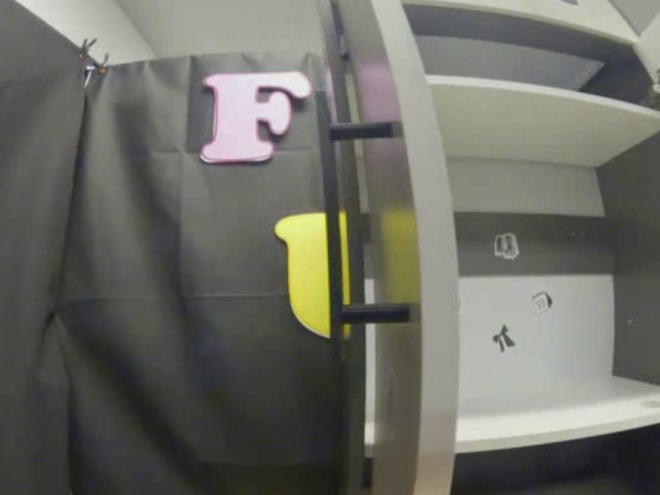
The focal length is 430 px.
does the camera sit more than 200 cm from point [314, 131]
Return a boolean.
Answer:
false
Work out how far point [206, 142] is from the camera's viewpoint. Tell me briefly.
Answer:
103.2 cm, roughly.
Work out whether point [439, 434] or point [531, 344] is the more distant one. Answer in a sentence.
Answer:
That would be point [531, 344].
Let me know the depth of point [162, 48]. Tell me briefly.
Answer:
Looks like 271.2 cm.
